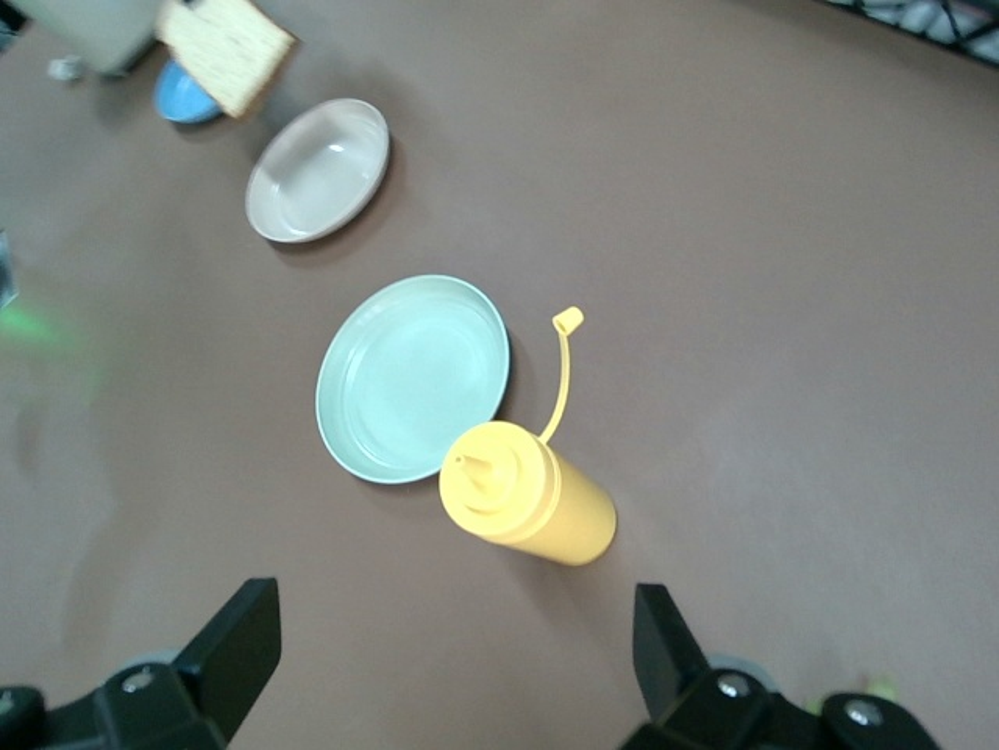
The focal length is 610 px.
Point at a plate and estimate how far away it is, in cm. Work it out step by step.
Location: (414, 371)
Endpoints: (332, 455), (488, 299)
Apparent span = sqrt((488 - 332)^2 + (455 - 299)^2) = 221 px
Actual span ≈ 19.7 cm
Distance = focal length * actual span / apparent span = 610 * 19.7 / 221 = 54.4 cm
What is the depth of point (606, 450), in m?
0.47
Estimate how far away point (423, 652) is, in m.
0.47
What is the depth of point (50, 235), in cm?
95.3
